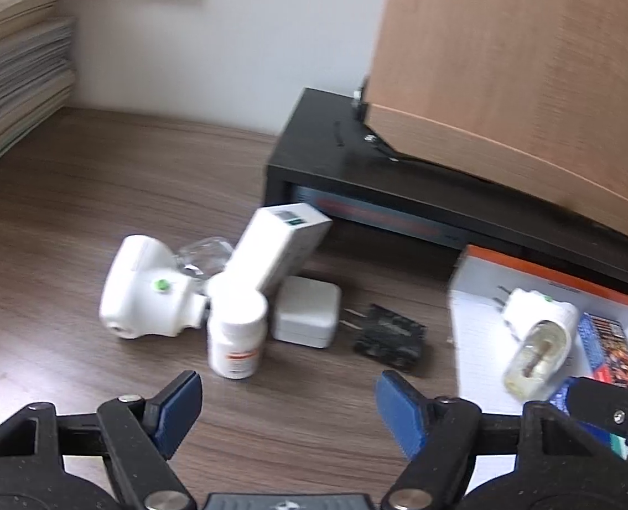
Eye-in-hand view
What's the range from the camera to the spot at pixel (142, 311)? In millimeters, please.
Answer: 231
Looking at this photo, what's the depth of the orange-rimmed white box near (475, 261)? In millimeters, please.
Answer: 320
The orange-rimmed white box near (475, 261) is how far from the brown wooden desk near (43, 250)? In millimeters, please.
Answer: 360
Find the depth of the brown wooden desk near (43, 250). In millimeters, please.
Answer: 294
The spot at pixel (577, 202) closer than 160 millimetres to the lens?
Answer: no
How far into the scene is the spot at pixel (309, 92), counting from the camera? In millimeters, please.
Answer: 428
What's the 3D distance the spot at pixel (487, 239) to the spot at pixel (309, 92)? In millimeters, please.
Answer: 241
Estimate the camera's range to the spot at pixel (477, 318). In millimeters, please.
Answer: 324
